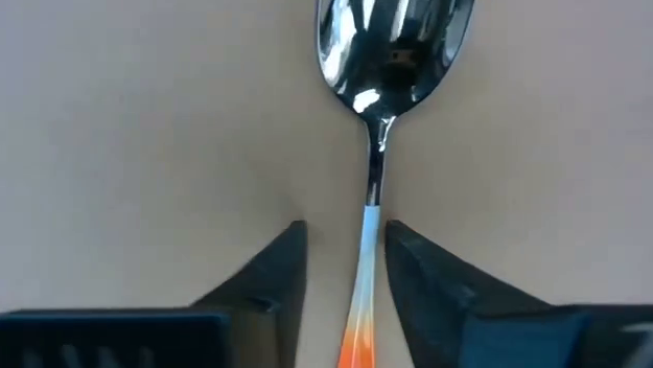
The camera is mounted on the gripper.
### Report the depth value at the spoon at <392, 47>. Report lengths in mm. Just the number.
84

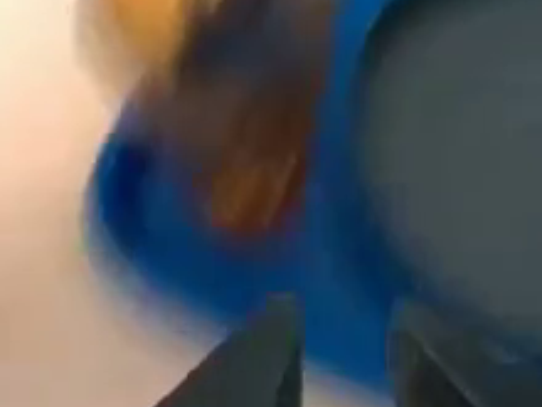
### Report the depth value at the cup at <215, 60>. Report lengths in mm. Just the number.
326

